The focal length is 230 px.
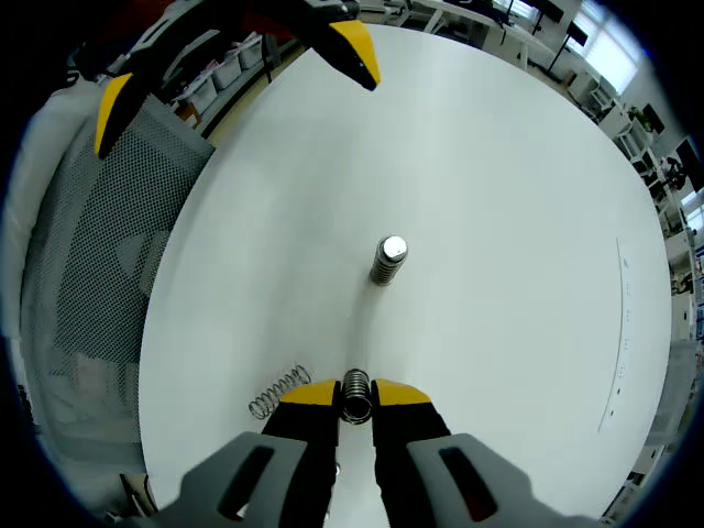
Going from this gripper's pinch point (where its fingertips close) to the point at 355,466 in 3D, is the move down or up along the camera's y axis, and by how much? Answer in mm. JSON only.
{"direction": "down", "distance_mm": 89}

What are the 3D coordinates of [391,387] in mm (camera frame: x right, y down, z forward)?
(16, 53, 96)

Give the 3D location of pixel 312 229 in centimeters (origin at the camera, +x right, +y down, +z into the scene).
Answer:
(-3.4, -3.4, 17.8)

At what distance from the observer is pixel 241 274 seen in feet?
0.554

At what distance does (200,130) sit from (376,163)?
1.573m

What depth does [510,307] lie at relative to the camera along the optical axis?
163 mm

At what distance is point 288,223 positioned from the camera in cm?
17.9

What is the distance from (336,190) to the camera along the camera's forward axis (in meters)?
0.186

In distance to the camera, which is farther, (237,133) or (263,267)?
(237,133)

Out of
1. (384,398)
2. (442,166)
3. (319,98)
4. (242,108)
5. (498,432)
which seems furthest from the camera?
(242,108)

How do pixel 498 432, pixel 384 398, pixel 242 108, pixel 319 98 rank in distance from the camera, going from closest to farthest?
pixel 384 398, pixel 498 432, pixel 319 98, pixel 242 108

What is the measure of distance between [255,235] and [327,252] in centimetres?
6.3

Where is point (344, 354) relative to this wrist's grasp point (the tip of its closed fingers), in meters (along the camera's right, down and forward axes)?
(-0.012, -0.004, 0.030)

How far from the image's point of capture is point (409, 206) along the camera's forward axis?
183 millimetres

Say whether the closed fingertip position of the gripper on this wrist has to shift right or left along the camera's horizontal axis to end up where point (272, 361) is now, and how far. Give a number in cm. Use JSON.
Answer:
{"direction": "left", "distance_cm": 6.6}

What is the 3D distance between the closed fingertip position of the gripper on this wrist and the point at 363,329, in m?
0.041

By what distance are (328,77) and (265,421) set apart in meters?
0.397

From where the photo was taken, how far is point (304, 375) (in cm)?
15.1

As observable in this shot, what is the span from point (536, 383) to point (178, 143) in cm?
43.9

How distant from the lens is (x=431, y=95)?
0.741 ft

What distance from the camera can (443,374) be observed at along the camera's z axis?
0.497 feet

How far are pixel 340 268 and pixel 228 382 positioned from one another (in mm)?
129

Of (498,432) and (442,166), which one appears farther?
(442,166)

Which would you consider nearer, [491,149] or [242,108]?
[491,149]

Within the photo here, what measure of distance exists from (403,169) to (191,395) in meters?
0.278

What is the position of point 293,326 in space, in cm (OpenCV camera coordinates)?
(-4.6, 3.9, 16.0)

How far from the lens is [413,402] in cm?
8.2
